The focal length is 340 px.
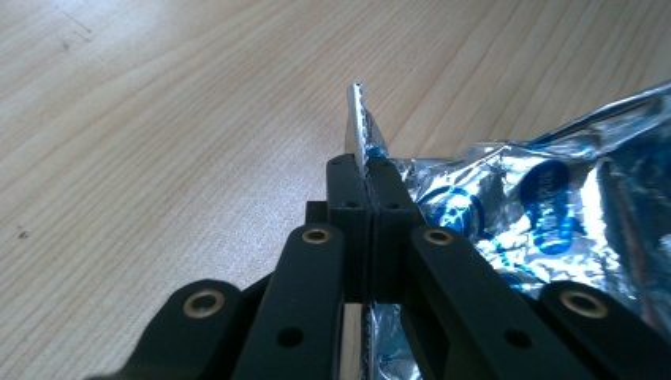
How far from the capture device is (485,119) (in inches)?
5.63

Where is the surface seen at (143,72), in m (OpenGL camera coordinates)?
(-0.080, 0.049, -0.142)

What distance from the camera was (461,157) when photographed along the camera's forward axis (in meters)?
0.12

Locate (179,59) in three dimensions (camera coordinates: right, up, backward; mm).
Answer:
(-66, 55, -145)

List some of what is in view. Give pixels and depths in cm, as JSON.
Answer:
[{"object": "foil bag", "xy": [556, 222], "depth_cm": 11.4}]

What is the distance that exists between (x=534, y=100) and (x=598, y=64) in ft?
0.14

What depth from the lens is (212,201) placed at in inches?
4.91

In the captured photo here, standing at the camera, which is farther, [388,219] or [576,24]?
[576,24]

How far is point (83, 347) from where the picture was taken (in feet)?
0.35

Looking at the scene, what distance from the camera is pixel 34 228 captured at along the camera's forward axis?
0.386 ft

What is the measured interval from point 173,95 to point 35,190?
0.194 feet

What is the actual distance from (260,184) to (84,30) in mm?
106

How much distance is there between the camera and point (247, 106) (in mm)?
139

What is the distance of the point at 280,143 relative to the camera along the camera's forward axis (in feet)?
0.44

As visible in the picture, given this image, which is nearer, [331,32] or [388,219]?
[388,219]

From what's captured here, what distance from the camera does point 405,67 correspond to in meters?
0.15

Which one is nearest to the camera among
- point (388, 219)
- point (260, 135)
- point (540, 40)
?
point (388, 219)

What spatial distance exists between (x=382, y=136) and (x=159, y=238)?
88 mm
